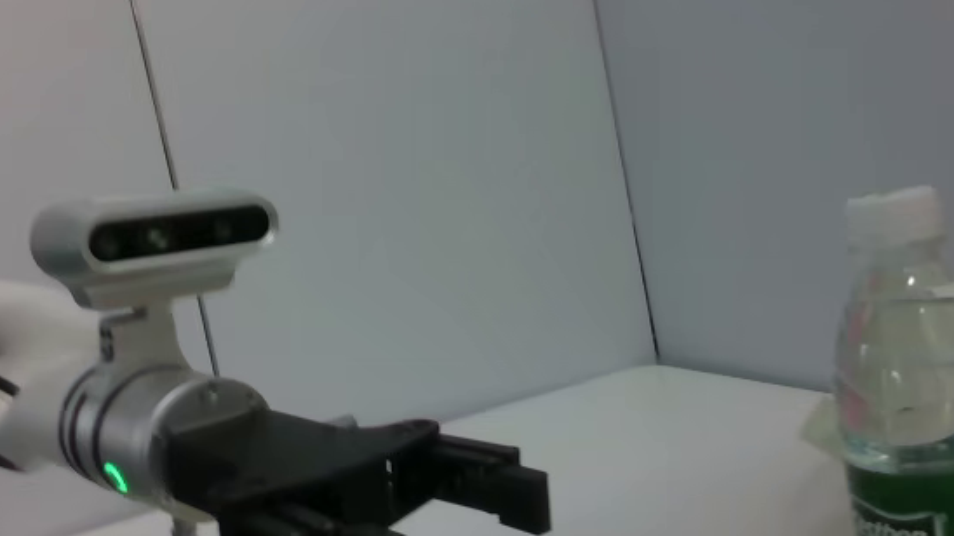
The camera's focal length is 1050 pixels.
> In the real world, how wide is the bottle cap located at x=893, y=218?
1.9 centimeters.
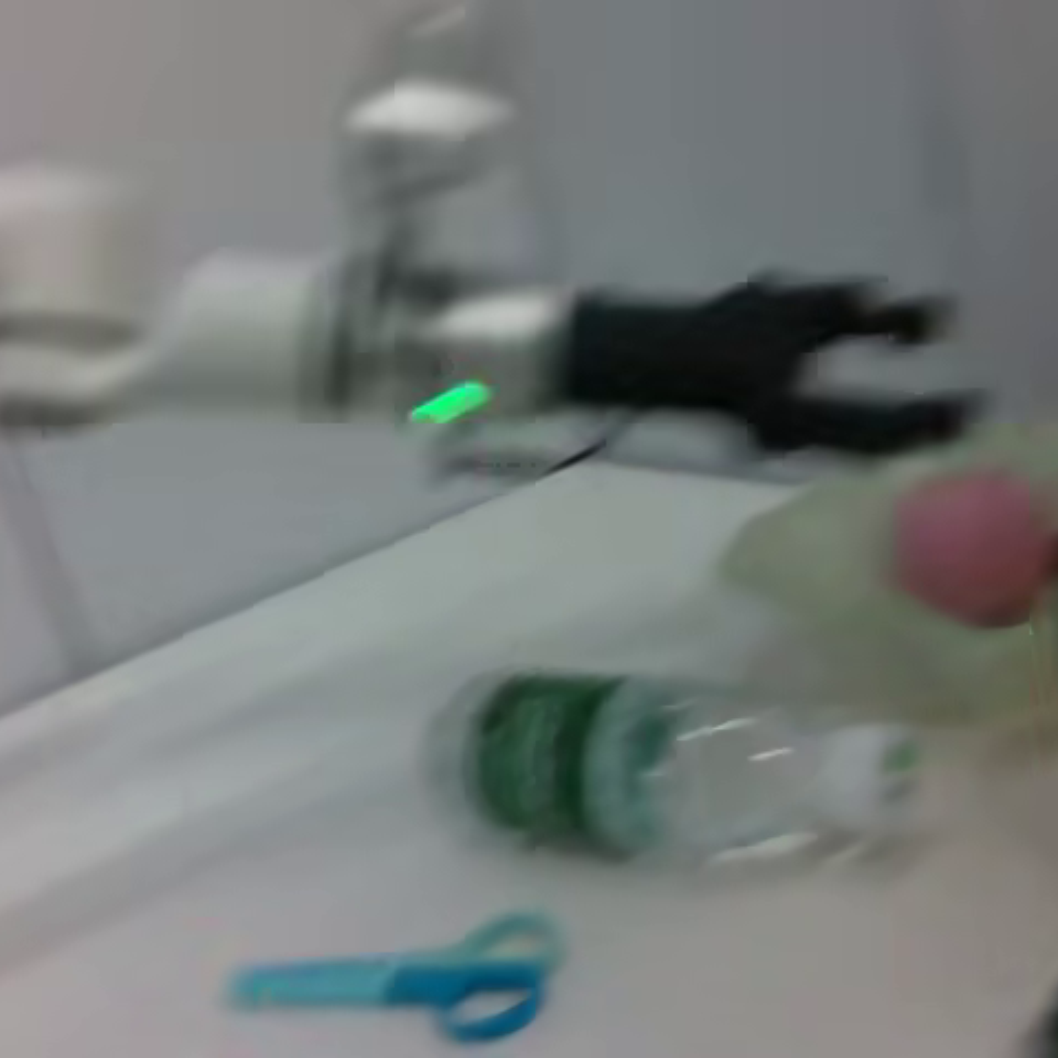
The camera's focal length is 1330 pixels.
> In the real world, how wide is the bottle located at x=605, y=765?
6.3 centimeters.
